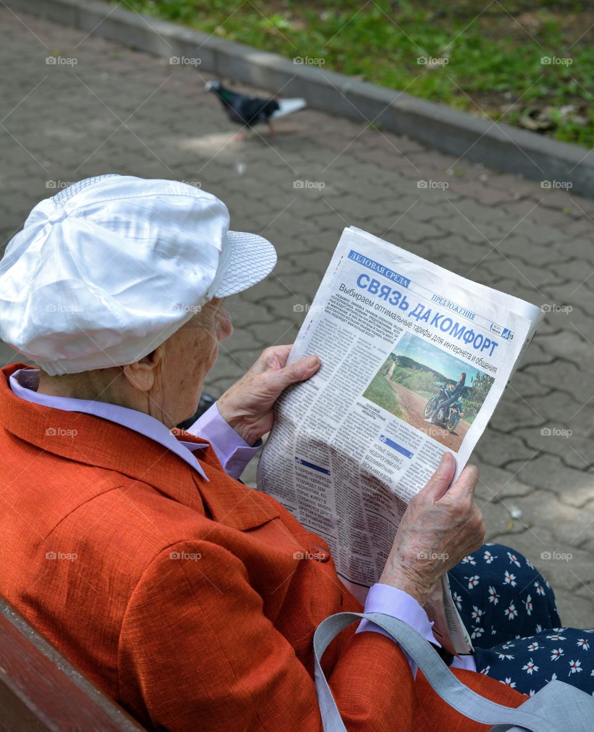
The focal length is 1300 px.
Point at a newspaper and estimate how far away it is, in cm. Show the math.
Position in the image: (390, 403)
Edge pixels: (346, 584), (422, 259)
Apparent span = √((422 − 346)² + (584 − 259)²) = 334 px
Actual span ≈ 36.5 cm
Distance = focal length × actual span / apparent span = 1300 × 36.5 / 334 = 142.1 cm
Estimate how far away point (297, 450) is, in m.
1.471
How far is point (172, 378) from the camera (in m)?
1.309
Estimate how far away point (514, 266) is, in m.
3.069
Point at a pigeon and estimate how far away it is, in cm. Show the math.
Position in the image: (252, 107)
Edge pixels: (206, 87), (302, 108)
Apparent span = √((302 − 206)² + (108 − 87)²) = 98 px
Actual span ≈ 29.6 cm
Distance = focal length × actual span / apparent span = 1300 × 29.6 / 98 = 392.7 cm
